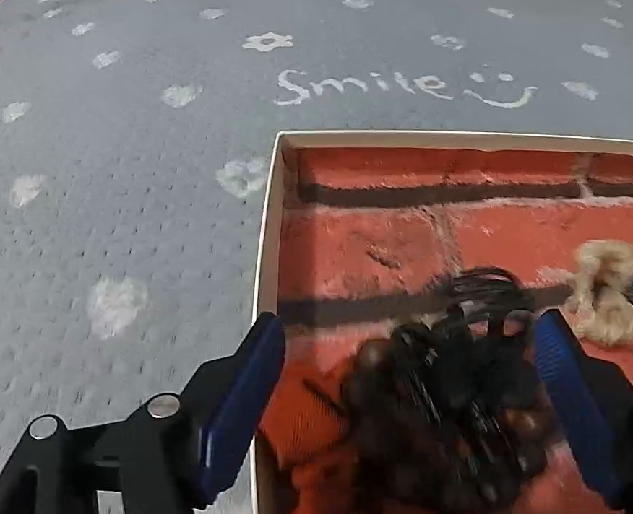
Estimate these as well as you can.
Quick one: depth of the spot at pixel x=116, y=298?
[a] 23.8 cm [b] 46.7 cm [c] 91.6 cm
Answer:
a
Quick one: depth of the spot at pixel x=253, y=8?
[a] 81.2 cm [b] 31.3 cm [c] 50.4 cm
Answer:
c
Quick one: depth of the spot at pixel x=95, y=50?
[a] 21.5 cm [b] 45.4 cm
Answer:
b
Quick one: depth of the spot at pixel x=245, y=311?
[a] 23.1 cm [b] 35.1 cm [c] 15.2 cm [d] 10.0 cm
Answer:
a
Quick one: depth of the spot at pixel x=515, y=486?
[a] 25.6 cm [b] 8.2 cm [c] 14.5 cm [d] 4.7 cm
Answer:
c
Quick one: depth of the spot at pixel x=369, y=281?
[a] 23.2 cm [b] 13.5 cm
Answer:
a
